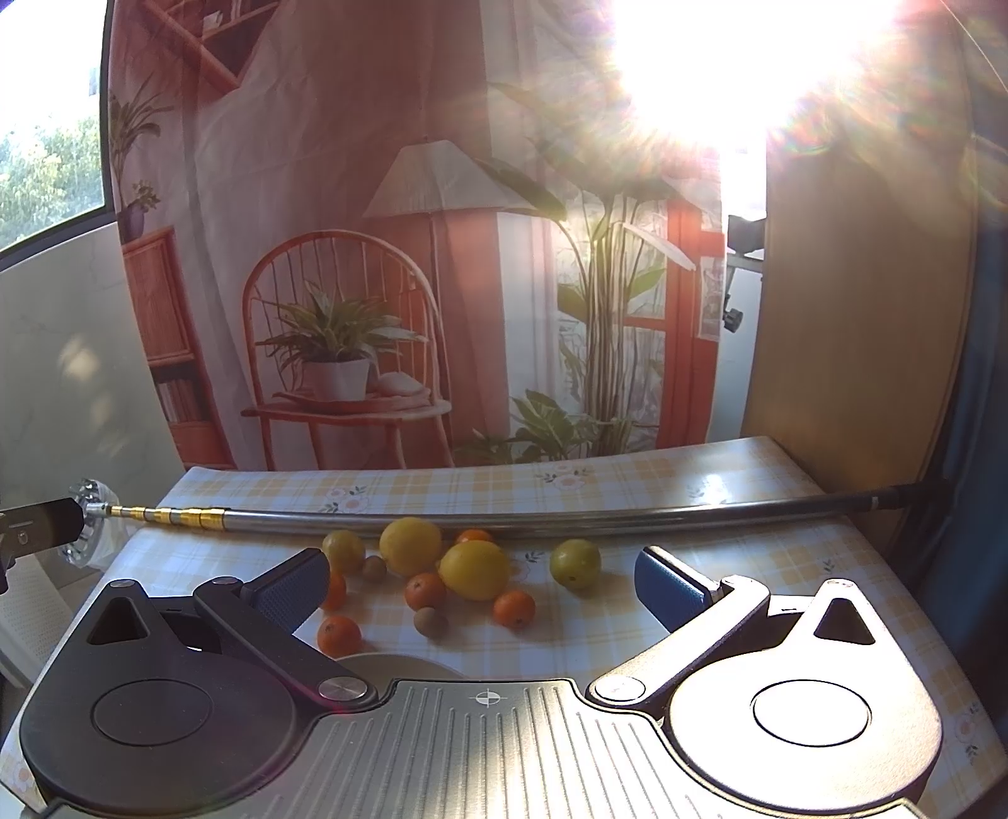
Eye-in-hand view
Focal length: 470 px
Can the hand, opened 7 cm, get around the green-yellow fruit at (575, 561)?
Yes.
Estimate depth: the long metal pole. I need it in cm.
Maybe 45.9 cm.
